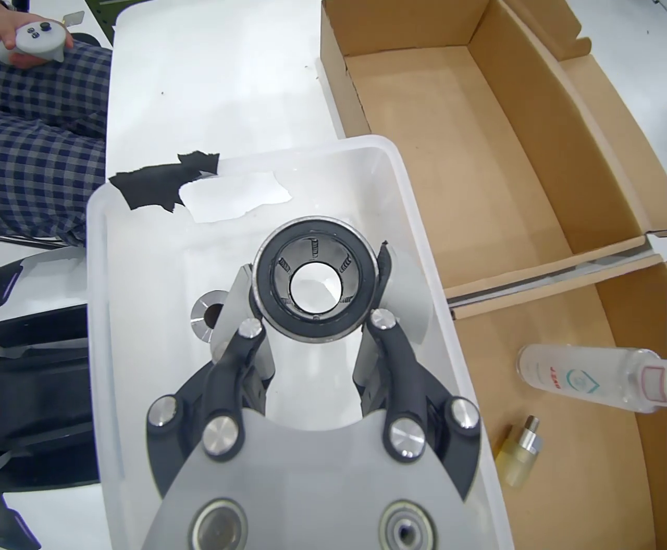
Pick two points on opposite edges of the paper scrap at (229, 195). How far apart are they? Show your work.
Real span ≈ 7.0 cm
Edge pixels: (185, 206), (279, 183)
Apparent span = sqrt((279 - 185)^2 + (206 - 183)^2) = 97 px
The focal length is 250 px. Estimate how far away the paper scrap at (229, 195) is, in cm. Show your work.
Distance = focal length * real span / apparent span = 250 * 7.0 / 97 = 18.0 cm
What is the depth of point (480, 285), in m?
0.17
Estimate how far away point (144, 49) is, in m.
0.30
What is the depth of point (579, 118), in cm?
21.0
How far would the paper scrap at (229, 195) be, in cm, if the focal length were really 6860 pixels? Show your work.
Distance = focal length * real span / apparent span = 6860 * 7.0 / 97 = 495.1 cm
